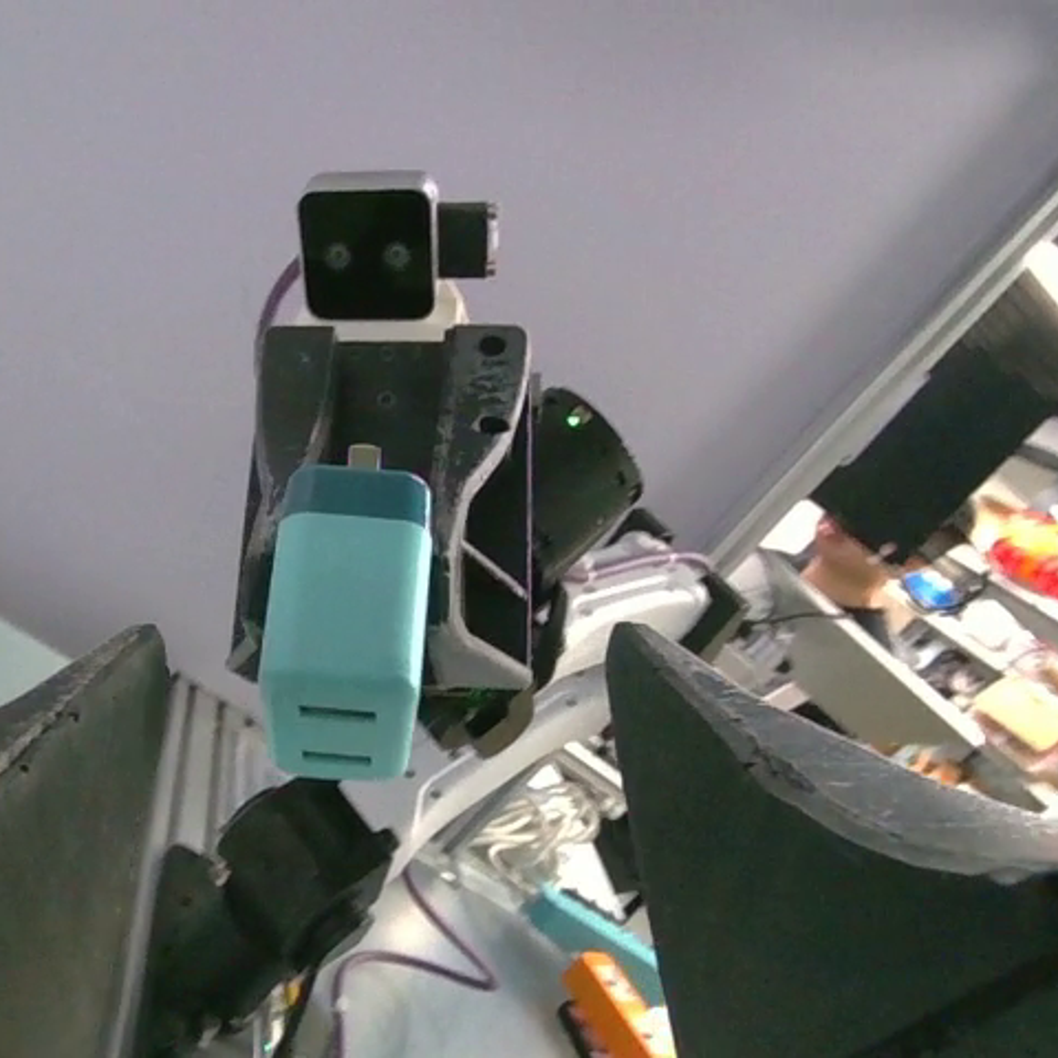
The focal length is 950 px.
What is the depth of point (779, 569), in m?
1.095
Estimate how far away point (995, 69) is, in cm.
74.0
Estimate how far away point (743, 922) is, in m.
0.090
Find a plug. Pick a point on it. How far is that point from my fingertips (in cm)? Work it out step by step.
Where the fingertips would meet: at (385, 644), depth ≈ 14.9 cm
Plug: at (347, 618), depth ≈ 15.7 cm
Forward = object depth − fingertip depth = 15.7 − 14.9 = 0.8 cm
Right of the fingertips ≈ -0.7 cm
Down from the fingertips ≈ -0.3 cm
Total distance = √(forward² + right² + down²) = √(0.8² + (-0.7)² + (-0.3)²) = 1.1 cm
